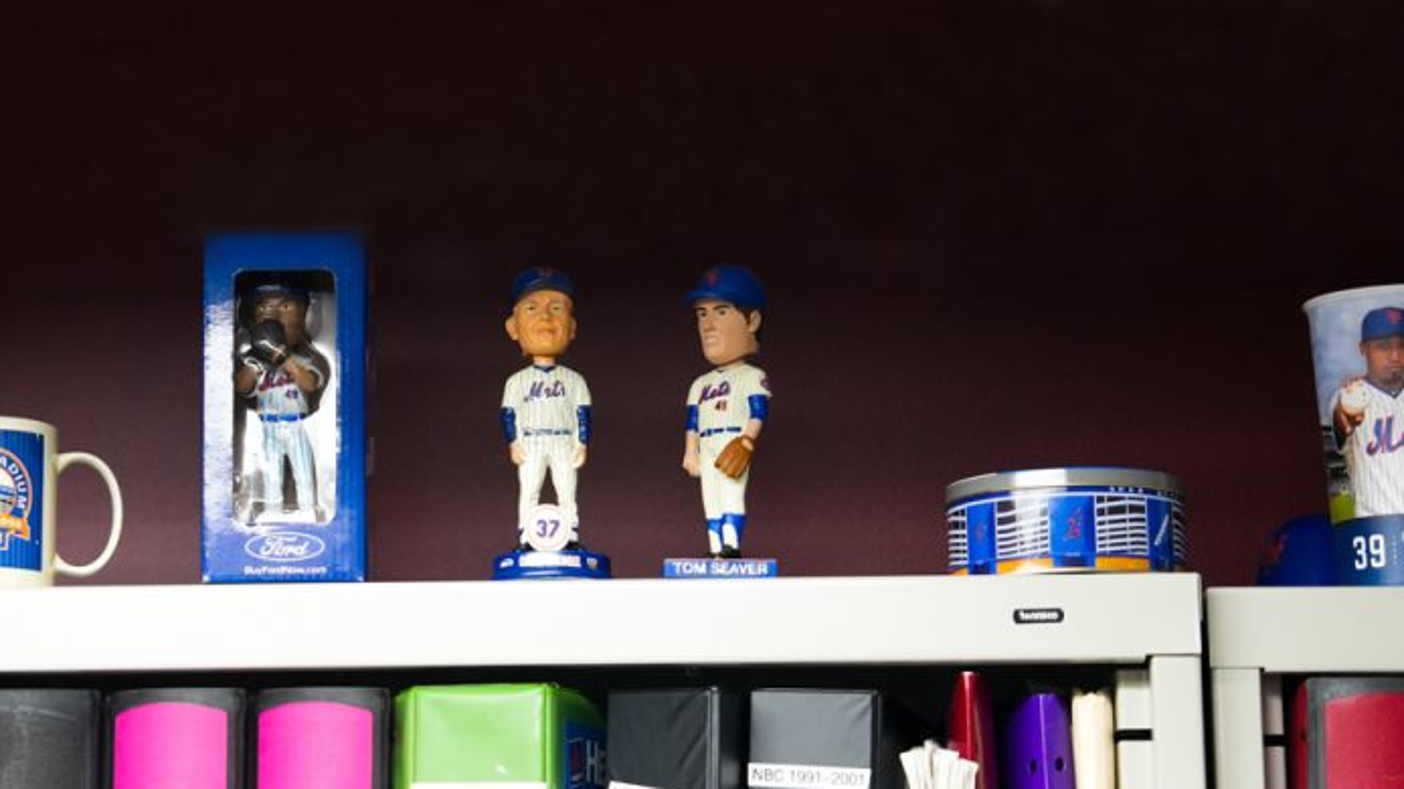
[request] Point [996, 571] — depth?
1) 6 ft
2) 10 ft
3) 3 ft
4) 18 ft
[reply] 1) 6 ft
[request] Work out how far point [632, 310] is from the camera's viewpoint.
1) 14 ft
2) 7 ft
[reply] 2) 7 ft
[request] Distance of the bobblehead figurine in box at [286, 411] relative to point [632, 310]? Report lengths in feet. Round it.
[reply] 1 ft
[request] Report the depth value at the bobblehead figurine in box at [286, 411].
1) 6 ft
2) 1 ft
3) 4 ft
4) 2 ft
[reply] 1) 6 ft
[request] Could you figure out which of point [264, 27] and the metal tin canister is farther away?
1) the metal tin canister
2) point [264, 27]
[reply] 2) point [264, 27]
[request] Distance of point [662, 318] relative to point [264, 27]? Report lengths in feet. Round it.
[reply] 1 ft
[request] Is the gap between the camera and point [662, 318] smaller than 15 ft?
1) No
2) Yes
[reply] 2) Yes
